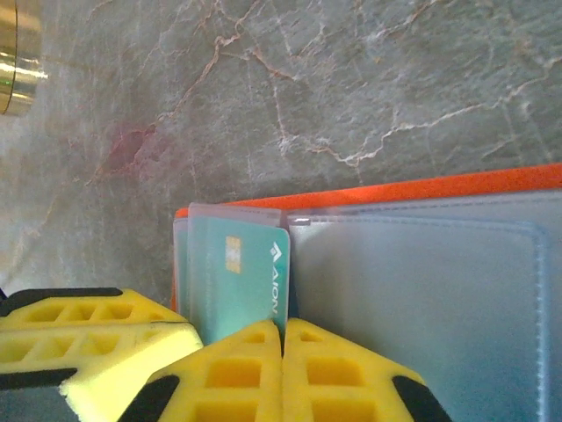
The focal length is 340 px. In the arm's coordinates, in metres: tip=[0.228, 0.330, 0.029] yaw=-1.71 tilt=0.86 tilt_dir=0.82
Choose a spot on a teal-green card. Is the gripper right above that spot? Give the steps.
Teal-green card: pixel (233, 281)
Spot straight below the gripper: (315, 325)
Error right in the image ≈ -0.021 m
Error up in the image ≈ 0.012 m
Image right, in the arm's axes = (cos(yaw), sin(yaw)) = (cos(-1.71), sin(-1.71)) = (-0.139, -0.990)
Image up, in the arm's axes = (-sin(yaw), cos(yaw)) = (0.990, -0.139)
Move = error right × image right + error up × image up = -0.021 × (-0.139, -0.990) + 0.012 × (0.990, -0.139) = (0.015, 0.019) m
Target = tip + move = (0.228, 0.330) + (0.015, 0.019) = (0.243, 0.349) m
Distance to move = √(0.015² + 0.019²) = 0.024 m
Lined up (within 0.02 m)? 0.024 ≥ 0.02, so no
